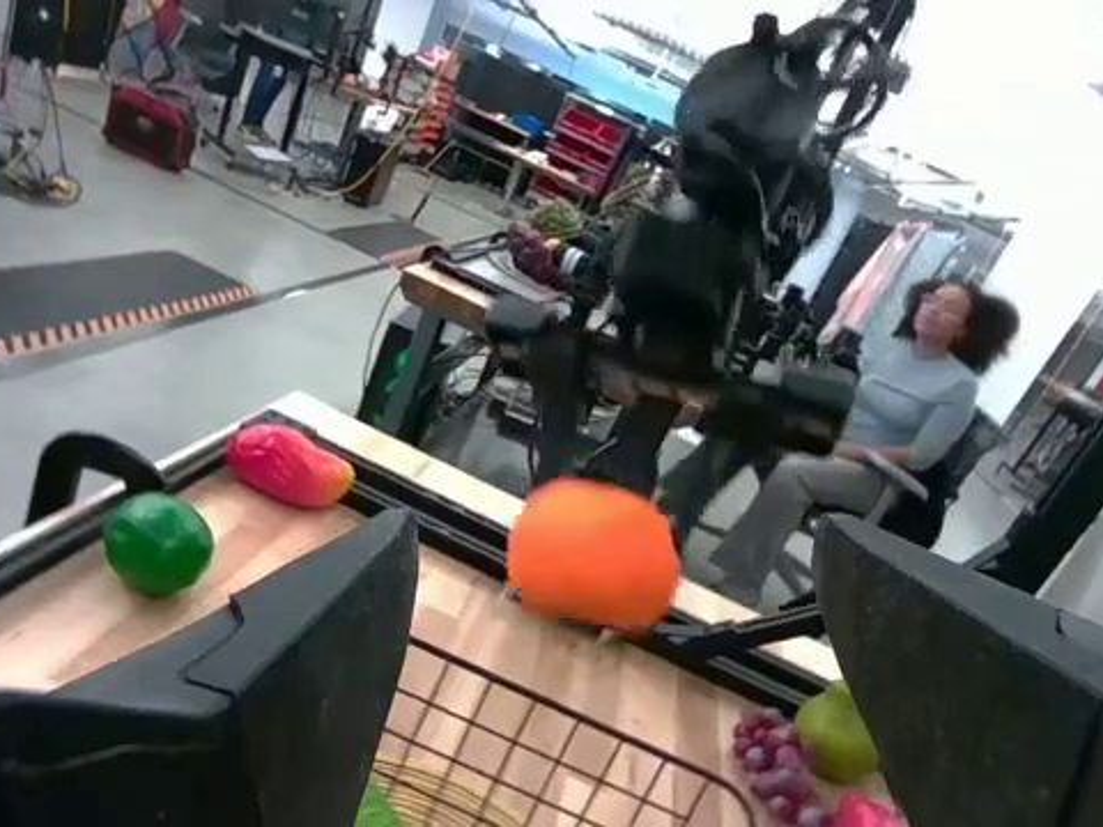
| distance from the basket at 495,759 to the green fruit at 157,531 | 11.7 inches |
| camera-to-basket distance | 21.5 inches |
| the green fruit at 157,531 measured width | 3.0 inches |
